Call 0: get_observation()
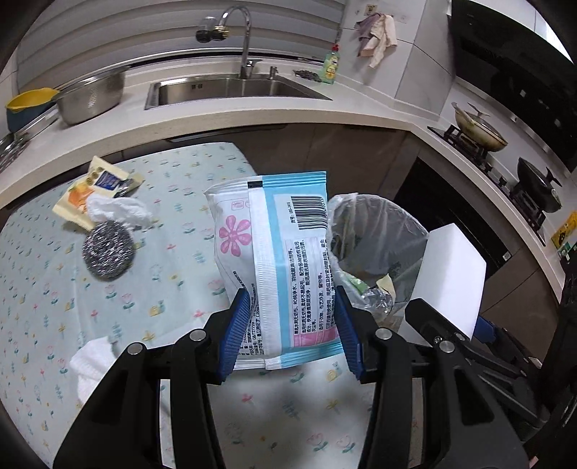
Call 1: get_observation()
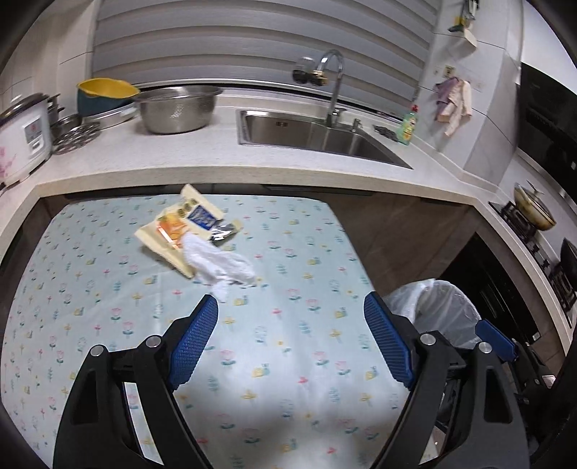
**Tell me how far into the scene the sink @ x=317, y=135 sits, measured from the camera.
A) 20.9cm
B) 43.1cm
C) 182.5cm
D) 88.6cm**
D

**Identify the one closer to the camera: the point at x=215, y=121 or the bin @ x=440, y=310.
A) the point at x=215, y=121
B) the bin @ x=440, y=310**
B

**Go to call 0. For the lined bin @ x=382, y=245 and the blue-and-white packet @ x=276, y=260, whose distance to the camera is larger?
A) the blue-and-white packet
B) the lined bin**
B

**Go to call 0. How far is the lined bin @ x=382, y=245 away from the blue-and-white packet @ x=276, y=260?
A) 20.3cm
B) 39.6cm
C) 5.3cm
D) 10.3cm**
B

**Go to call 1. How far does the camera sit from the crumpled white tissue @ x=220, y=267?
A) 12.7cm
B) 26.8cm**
B

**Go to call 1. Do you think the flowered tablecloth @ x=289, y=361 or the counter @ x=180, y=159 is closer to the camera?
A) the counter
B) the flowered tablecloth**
B

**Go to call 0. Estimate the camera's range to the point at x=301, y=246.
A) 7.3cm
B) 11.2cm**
B

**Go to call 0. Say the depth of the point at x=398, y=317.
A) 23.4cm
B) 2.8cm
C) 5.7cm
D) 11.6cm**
A

